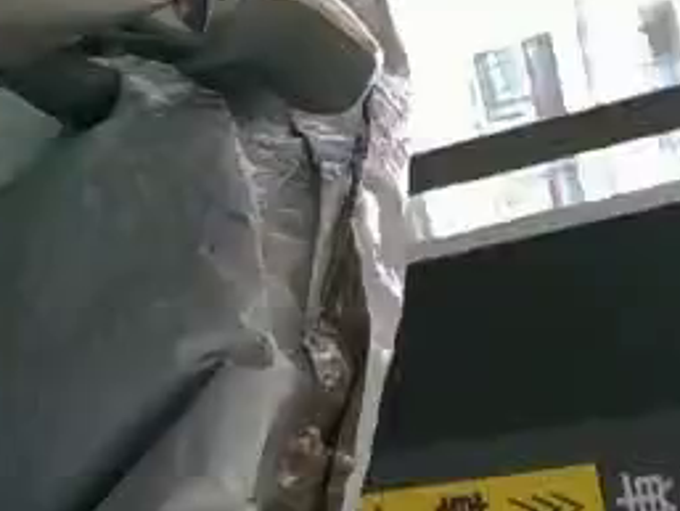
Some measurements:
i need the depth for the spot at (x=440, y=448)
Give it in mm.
309 mm

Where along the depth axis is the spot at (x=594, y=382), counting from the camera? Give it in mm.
301 mm

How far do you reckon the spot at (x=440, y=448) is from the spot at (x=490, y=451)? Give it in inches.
0.5 in

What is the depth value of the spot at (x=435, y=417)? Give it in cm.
30.9 cm

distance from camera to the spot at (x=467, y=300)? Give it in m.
0.305 m

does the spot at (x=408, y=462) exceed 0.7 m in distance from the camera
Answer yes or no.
No

